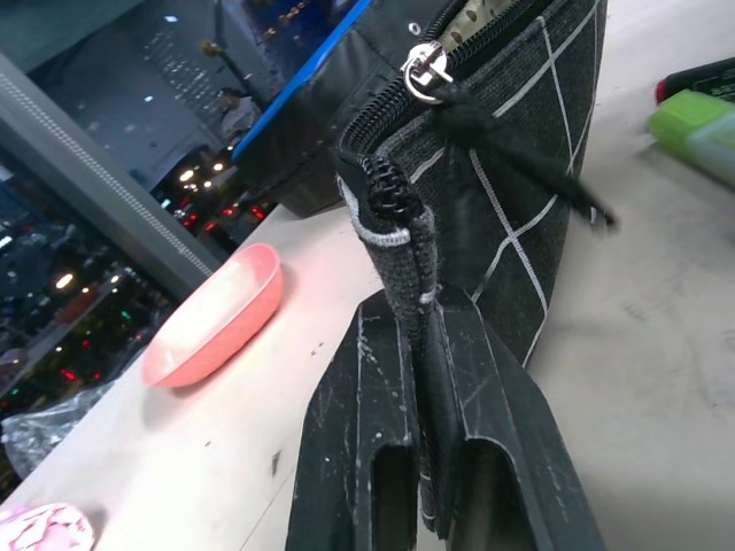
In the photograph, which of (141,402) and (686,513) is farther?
(141,402)

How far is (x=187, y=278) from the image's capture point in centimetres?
79.3

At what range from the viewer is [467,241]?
11.5 centimetres

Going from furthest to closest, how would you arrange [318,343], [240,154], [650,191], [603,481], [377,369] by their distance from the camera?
1. [240,154]
2. [318,343]
3. [650,191]
4. [603,481]
5. [377,369]

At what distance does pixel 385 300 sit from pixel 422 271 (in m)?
0.011

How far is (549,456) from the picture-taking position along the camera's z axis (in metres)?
0.058

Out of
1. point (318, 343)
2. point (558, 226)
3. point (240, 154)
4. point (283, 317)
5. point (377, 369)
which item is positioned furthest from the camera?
point (240, 154)

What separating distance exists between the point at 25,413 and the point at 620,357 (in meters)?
0.865

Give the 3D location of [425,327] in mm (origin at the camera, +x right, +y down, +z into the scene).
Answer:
(9, 8, 75)

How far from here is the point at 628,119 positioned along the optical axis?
0.816ft

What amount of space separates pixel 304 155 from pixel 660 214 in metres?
0.309

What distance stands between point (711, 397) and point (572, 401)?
37 mm

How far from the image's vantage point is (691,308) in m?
0.146

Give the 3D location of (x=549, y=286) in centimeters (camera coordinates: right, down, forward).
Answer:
(6.4, 0.3, 16.1)

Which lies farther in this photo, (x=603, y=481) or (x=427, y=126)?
(x=603, y=481)

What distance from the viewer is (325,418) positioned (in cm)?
6.3

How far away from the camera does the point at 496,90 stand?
11.7 centimetres

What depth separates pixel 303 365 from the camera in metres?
0.283

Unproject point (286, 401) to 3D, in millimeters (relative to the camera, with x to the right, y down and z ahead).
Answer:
(-48, 71, 263)

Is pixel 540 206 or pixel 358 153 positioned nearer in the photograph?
pixel 358 153

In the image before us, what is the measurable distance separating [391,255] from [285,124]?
36.2 centimetres

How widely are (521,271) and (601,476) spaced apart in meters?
0.062

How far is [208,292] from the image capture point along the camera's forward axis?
17.21 inches
